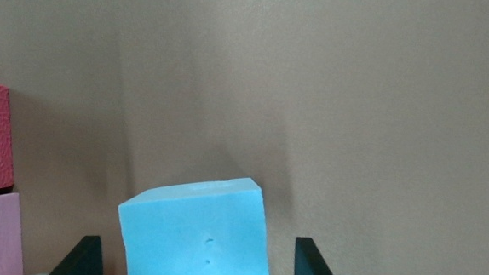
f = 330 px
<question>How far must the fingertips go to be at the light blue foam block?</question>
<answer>32 millimeters</answer>
